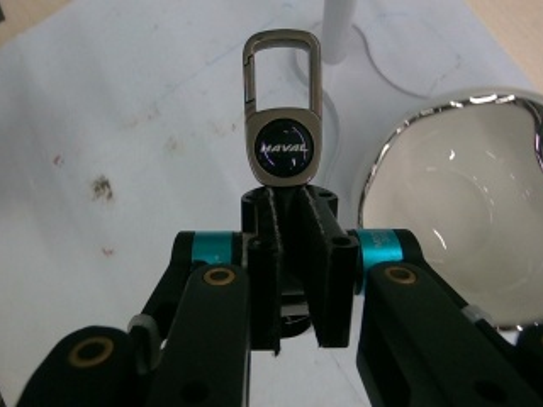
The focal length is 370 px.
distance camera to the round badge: 0.123 m
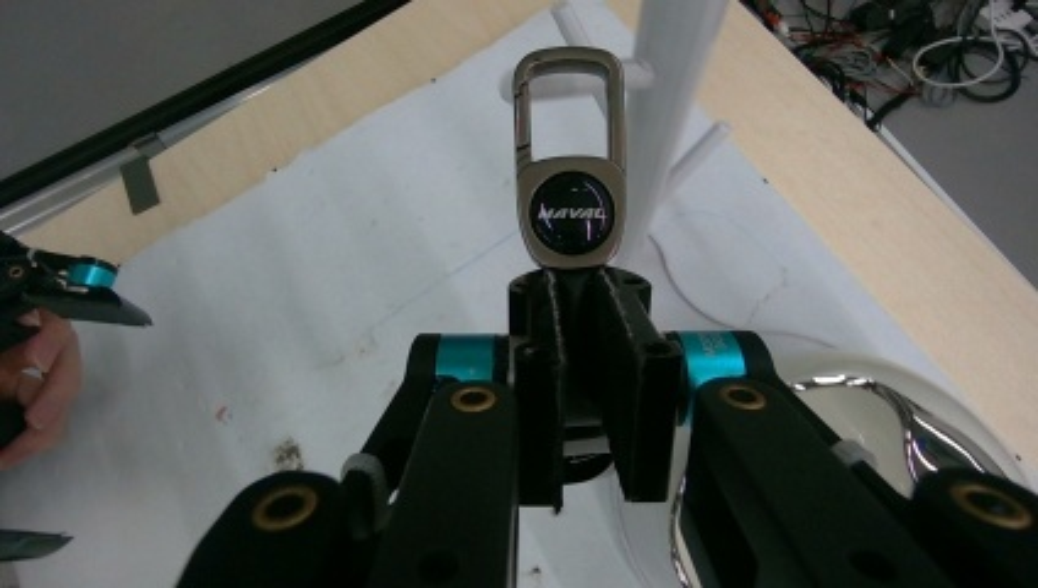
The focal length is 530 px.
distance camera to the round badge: 0.122 m
